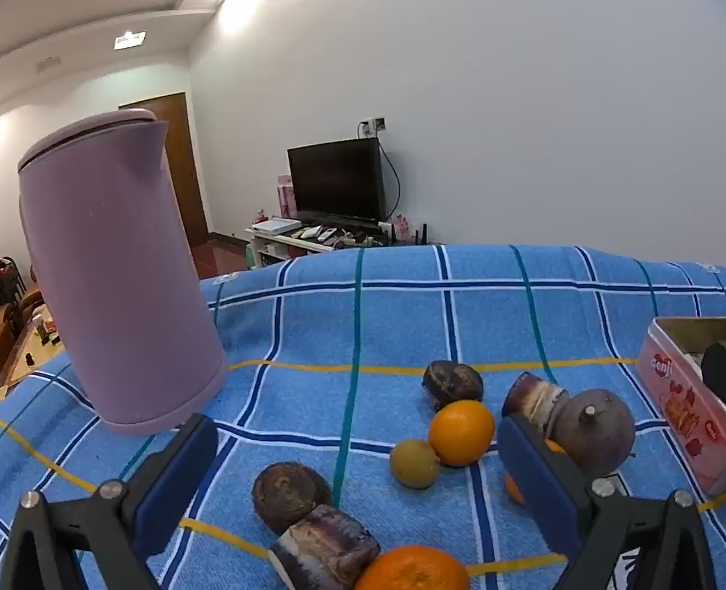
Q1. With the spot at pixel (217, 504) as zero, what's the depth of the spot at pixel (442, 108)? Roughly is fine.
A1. About 48 inches

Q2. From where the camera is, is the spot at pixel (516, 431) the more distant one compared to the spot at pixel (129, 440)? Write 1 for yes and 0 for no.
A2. 0

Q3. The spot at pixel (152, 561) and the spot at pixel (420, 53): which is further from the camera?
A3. The spot at pixel (420, 53)

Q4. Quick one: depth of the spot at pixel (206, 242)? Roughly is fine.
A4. About 161 inches

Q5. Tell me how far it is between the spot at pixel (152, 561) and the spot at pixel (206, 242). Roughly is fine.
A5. About 177 inches

